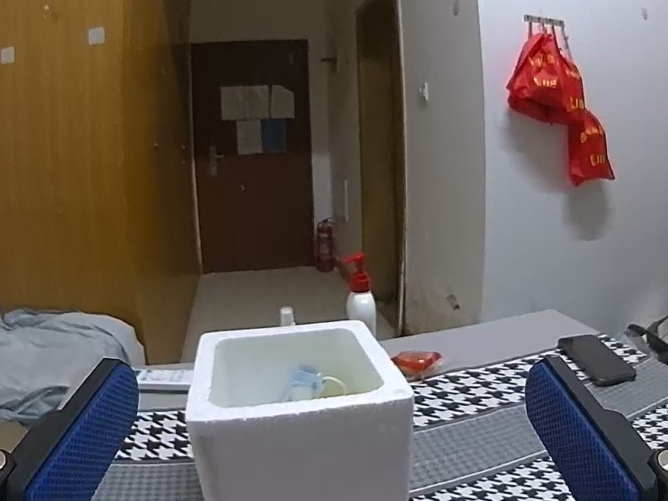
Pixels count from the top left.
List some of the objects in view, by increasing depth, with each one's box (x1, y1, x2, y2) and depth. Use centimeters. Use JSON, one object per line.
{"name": "black smartphone", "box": [558, 334, 636, 387], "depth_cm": 63.7}
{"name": "red plastic packet", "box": [392, 351, 443, 380], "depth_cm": 68.3}
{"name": "red bag", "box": [507, 31, 584, 124], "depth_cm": 148.8}
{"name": "red bag", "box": [568, 110, 615, 186], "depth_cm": 162.2}
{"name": "brown door", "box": [191, 40, 314, 273], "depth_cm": 408.9}
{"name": "red fire extinguisher", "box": [315, 219, 336, 273], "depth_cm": 409.2}

